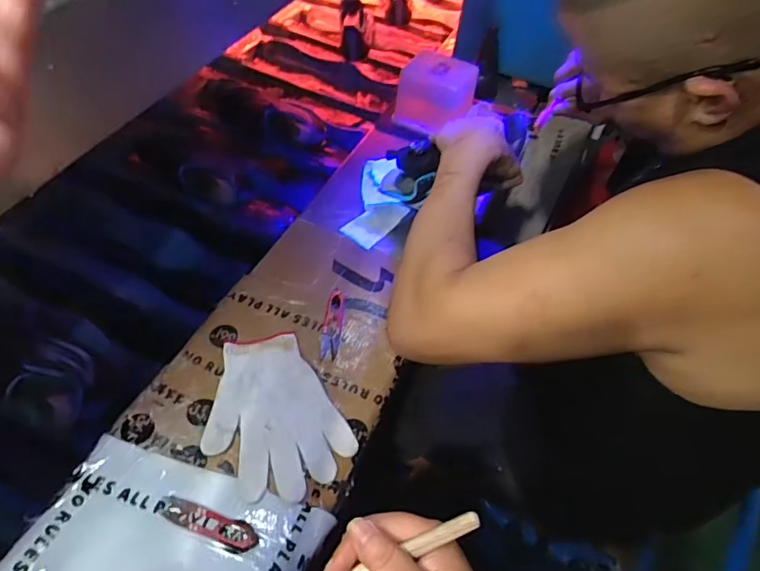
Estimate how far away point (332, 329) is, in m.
0.680
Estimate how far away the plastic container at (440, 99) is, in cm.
95.1
